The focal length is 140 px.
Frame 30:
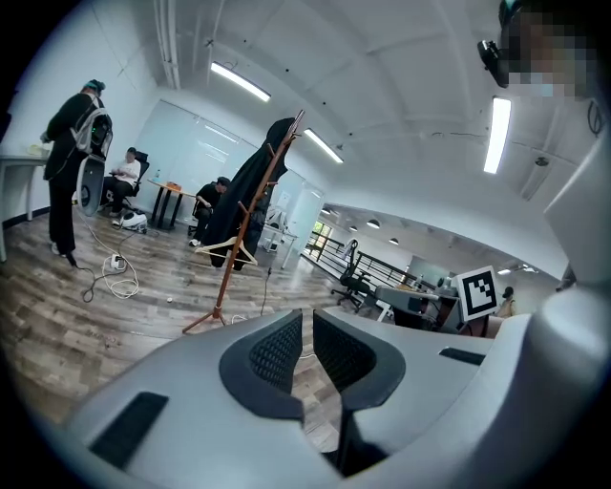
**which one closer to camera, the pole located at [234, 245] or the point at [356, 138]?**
Between the point at [356, 138] and the pole located at [234, 245], the nearer to the camera turns out to be the pole located at [234, 245].

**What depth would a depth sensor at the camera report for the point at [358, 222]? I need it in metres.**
The distance between the lens and the point at [358, 222] is 5.41 meters.

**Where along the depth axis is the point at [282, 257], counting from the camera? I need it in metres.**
From the lens, the point at [282, 257] is about 3.96 meters away.

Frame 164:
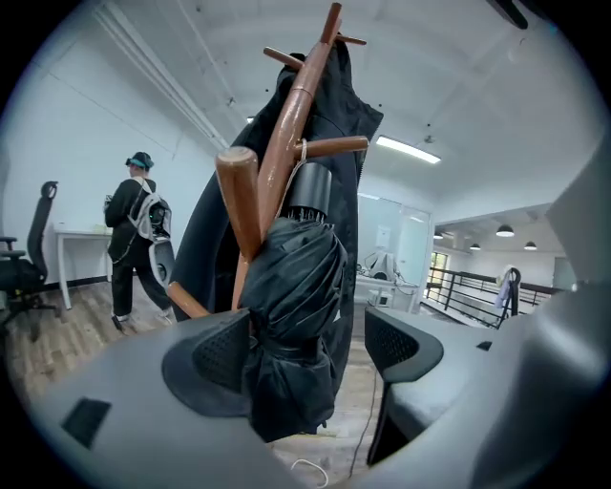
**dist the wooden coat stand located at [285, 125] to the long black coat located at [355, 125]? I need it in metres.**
Straight-line distance, the wooden coat stand located at [285, 125] to the long black coat located at [355, 125]: 0.16 meters.

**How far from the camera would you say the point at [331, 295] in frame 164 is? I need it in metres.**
Measured from the camera, the point at [331, 295] in frame 164 is 0.10 meters away.

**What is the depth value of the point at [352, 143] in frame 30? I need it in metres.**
The point at [352, 143] in frame 30 has a depth from the camera of 3.45 meters.

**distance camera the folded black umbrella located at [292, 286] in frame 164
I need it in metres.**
The folded black umbrella located at [292, 286] in frame 164 is at a depth of 0.10 meters.

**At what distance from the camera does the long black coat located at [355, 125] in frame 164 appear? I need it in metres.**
The distance between the lens and the long black coat located at [355, 125] in frame 164 is 0.21 meters.

